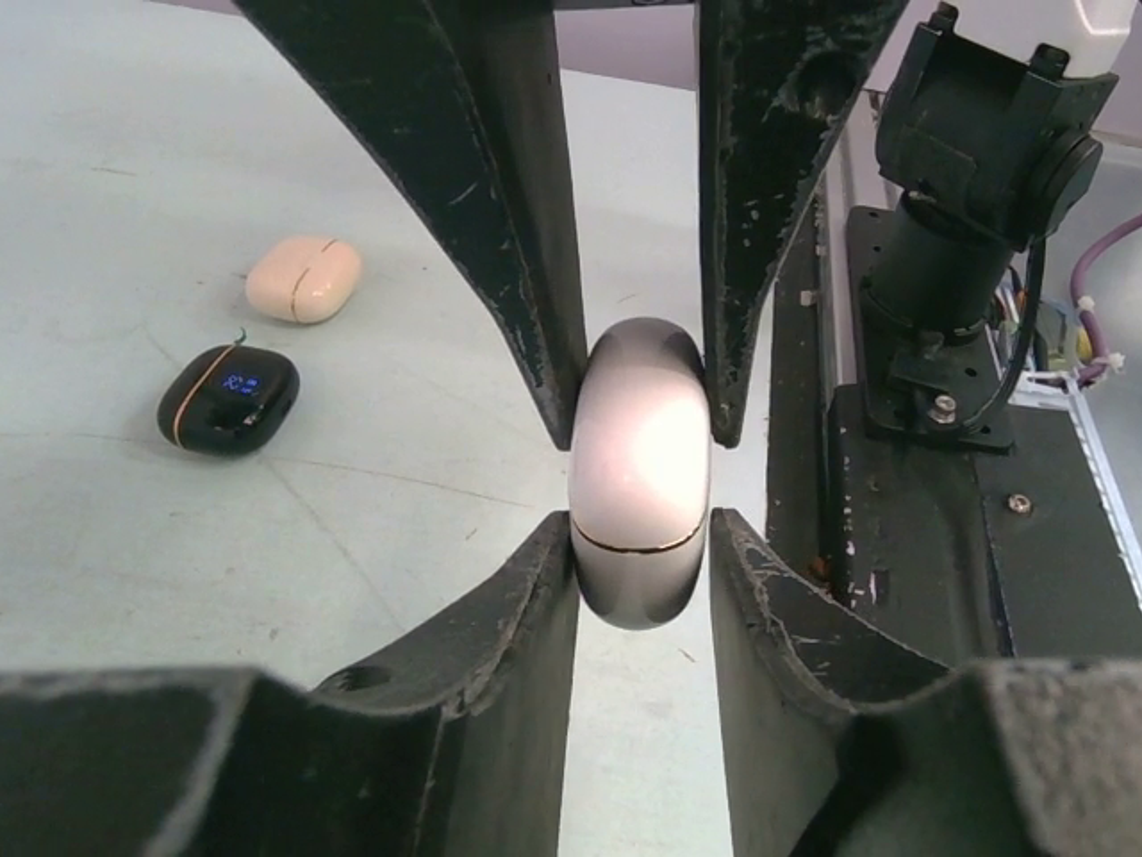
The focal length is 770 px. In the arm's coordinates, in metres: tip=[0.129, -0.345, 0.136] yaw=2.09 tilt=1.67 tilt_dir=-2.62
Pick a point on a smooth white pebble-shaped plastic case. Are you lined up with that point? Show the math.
Smooth white pebble-shaped plastic case: at (641, 438)
Going straight down, the gripper lands at: (642, 521)
Gap right in the image ≈ -0.003 m
Gap up in the image ≈ -0.007 m, after correcting for the viewing angle (in raw pixels, the point is above the landing spot)
Image right, in the arm's axes = (cos(yaw), sin(yaw)) = (cos(2.09), sin(2.09)) = (-0.496, 0.868)
Image up, in the arm's axes = (-sin(yaw), cos(yaw)) = (-0.868, -0.496)
Move = gap right × image right + gap up × image up = -0.003 × (-0.496, 0.868) + (-0.007) × (-0.868, -0.496) = (0.008, 0.001) m
Goal = tip + move = (0.129, -0.345) + (0.008, 0.001) = (0.137, -0.344) m
Distance to move = √(0.008² + 0.001²) = 0.008 m
Lined up (within 0.02 m)? 0.008 < 0.02, so yes
